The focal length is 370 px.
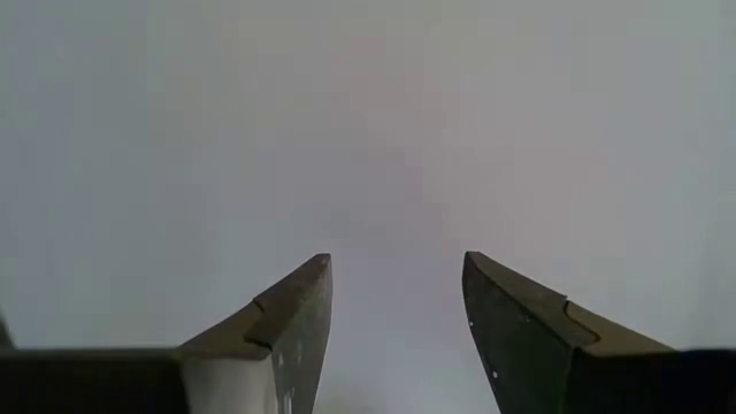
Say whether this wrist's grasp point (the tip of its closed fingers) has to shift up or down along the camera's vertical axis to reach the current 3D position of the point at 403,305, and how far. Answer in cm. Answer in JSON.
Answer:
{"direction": "down", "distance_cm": 3.2}

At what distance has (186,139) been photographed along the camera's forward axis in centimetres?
19.3

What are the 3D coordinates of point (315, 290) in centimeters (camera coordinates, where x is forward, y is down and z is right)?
(7.9, 1.7, -1.1)

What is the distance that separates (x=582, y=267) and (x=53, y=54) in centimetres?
29.7

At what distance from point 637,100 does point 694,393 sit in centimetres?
19.7

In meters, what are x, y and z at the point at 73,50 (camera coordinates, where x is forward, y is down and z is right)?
(0.191, -0.082, -0.153)

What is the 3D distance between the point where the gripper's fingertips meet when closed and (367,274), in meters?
0.09

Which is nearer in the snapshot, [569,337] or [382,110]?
[569,337]

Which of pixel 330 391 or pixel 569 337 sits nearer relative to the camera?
pixel 569 337

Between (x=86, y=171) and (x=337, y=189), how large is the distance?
0.13 meters

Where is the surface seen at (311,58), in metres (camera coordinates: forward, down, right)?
(0.191, -0.078, -0.030)

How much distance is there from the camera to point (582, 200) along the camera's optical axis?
7.64 inches

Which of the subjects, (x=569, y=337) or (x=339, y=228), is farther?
(x=339, y=228)

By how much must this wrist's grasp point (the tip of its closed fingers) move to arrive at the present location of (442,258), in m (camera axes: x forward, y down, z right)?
(0.086, 0.007, 0.028)

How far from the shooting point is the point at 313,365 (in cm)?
7.9

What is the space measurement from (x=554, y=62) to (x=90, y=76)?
241 mm

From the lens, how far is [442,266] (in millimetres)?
195

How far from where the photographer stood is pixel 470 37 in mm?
190

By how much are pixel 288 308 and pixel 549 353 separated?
0.05 metres

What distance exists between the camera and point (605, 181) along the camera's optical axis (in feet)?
0.64

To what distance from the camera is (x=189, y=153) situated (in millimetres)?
193

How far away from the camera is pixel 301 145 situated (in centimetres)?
19.3

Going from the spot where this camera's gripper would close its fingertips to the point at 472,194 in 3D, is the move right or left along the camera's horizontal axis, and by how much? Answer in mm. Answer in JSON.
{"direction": "right", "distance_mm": 43}

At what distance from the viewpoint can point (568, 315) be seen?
0.222 feet

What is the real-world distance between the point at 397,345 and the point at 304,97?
0.14 meters
